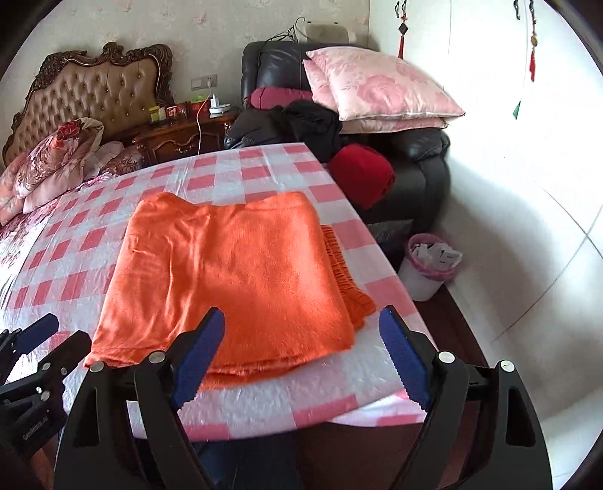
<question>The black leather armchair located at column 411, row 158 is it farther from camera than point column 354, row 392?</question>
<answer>Yes.</answer>
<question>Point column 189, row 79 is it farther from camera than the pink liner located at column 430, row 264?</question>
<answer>Yes.</answer>
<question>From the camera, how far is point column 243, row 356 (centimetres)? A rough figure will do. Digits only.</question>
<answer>16</answer>
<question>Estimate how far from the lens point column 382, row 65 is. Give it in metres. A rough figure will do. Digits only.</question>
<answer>0.64</answer>
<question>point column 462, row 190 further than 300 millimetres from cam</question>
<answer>Yes.</answer>
